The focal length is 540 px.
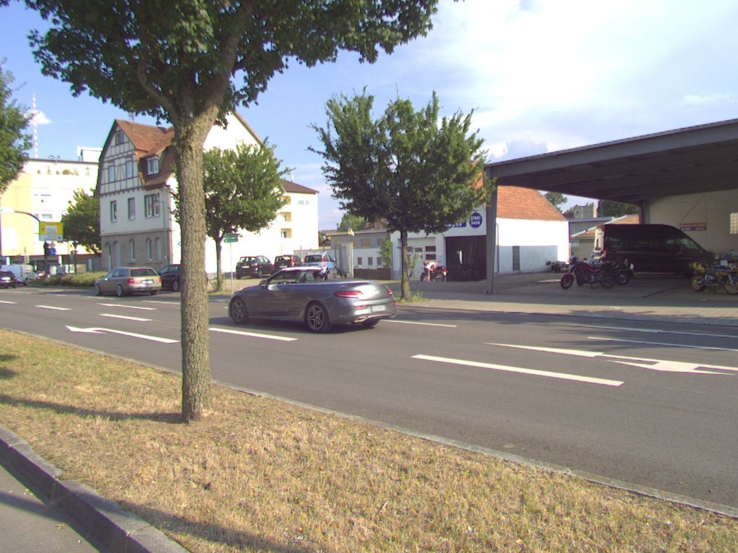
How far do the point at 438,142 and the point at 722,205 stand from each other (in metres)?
23.9

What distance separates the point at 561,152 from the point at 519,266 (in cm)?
1612

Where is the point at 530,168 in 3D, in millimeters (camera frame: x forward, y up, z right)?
(19183, 3773, 5819)

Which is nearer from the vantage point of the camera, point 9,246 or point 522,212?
point 522,212

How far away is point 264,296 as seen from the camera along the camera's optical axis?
12484mm

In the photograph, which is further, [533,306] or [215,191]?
[215,191]

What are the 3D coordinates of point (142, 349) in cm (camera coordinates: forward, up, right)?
(959, -124, -396)

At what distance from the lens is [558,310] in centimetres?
1514

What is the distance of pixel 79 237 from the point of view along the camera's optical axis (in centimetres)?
4989

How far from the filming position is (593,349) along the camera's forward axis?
347 inches

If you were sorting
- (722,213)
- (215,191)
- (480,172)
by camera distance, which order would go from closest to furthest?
1. (480,172)
2. (215,191)
3. (722,213)

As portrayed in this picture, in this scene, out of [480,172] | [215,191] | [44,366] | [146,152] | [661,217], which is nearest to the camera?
[44,366]

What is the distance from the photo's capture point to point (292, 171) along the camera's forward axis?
26.7 metres

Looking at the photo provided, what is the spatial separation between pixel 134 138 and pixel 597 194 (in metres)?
31.9

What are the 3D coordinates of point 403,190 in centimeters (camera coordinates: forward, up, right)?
(1831, 286, 118)

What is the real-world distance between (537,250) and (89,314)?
27.3 m

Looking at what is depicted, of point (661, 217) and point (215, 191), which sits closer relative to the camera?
point (215, 191)

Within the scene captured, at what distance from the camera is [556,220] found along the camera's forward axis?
38595 mm

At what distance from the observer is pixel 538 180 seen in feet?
75.9

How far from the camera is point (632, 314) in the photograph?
13.7 m

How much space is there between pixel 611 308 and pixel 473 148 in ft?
23.7

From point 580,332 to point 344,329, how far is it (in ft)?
15.7

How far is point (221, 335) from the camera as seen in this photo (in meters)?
11.5
